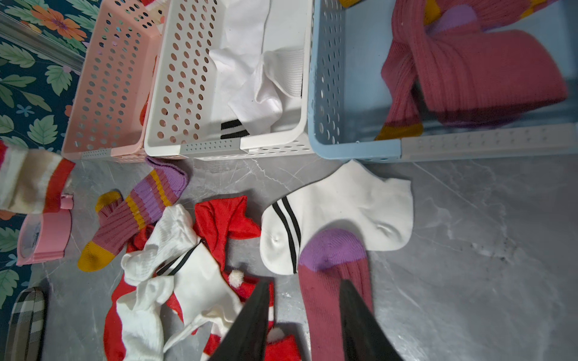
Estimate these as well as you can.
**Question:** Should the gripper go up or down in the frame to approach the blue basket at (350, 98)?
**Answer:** Up.

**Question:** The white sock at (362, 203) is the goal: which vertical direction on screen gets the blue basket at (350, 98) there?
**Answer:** Down.

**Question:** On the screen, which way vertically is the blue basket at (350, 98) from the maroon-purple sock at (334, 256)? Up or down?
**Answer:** Up.

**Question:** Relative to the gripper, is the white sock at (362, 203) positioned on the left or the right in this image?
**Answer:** Right.

